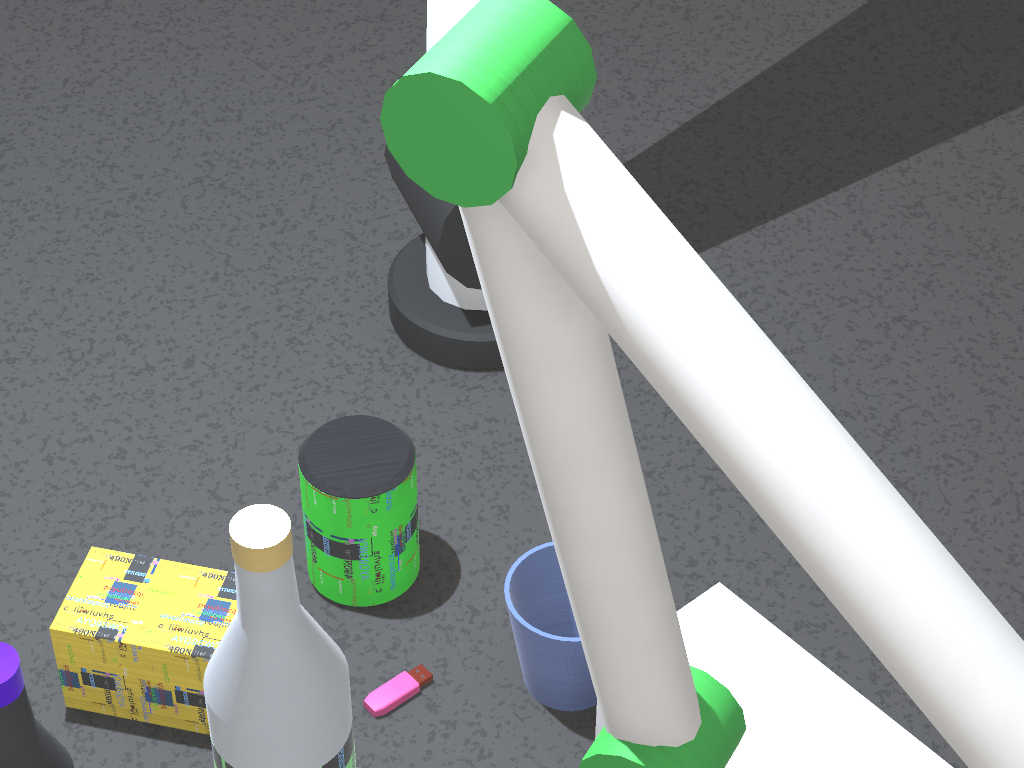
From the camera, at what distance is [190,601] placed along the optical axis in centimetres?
132.4

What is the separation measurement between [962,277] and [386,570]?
1.781 feet

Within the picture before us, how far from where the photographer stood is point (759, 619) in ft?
4.326

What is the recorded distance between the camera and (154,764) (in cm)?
132.8

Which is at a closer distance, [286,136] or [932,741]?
[932,741]

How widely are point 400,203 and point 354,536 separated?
1.428 feet

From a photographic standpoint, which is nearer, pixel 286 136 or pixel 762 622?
pixel 762 622

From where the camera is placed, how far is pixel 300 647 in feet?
3.616

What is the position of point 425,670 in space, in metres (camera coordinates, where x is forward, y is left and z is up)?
(1.374, 0.055, -0.181)

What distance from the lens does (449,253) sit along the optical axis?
151.1 centimetres

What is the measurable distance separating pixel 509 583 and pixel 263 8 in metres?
0.792

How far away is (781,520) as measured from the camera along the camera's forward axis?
845mm

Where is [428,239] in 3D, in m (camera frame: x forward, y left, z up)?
(1.540, 0.059, 0.102)

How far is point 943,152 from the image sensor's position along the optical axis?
1.786 meters

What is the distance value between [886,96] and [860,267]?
9.10 inches

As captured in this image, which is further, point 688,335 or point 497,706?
point 497,706

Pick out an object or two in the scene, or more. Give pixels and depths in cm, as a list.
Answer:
- can [360,510]: 135.4 cm
- plug [397,690]: 136.0 cm

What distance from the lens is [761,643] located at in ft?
4.280
